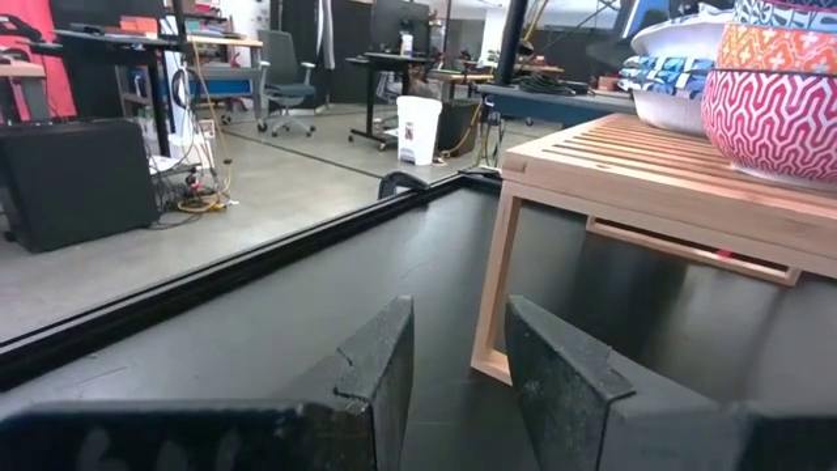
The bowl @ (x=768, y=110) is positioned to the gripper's right.
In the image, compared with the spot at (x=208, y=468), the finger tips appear higher.
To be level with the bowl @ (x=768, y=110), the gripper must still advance 13 centimeters.
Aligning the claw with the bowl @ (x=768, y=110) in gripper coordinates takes 17 centimeters to the right and 4 centimeters up.
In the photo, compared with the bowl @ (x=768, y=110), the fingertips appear lower.
